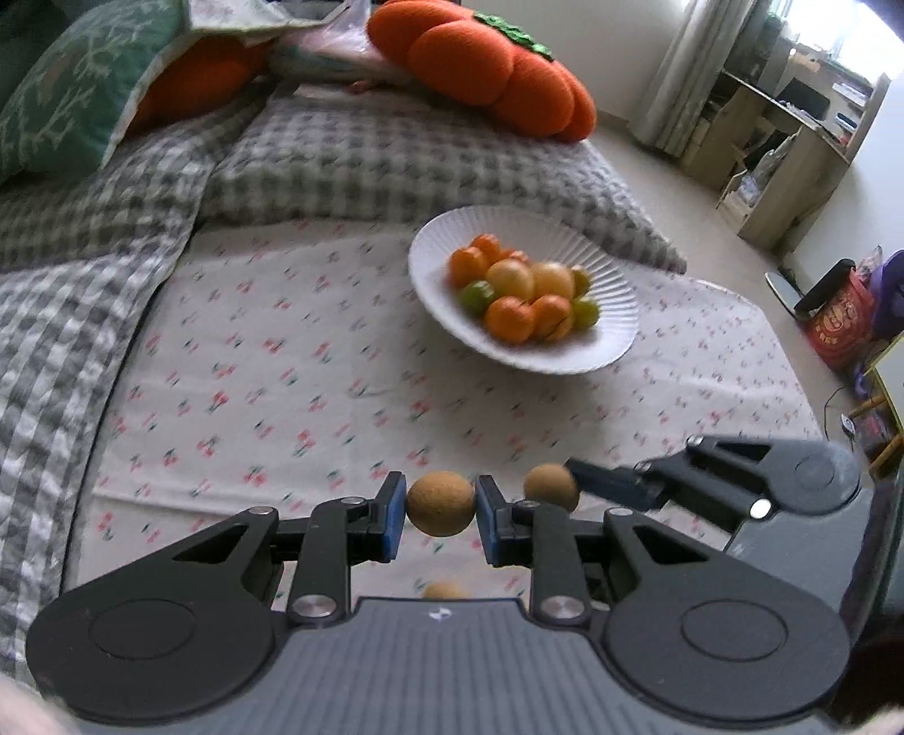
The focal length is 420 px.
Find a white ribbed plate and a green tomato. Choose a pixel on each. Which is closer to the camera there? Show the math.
White ribbed plate: pixel (531, 233), depth ≈ 41.4 cm
Green tomato: pixel (478, 294), depth ≈ 32.8 cm
Comparison: 32.8 < 41.4
Closer to the camera: green tomato
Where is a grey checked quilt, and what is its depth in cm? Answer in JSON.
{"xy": [318, 154], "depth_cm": 38.1}
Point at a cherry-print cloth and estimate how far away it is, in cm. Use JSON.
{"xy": [290, 371], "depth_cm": 31.1}
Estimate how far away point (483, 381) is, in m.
0.338
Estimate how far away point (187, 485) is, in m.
0.246
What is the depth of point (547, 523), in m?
0.093
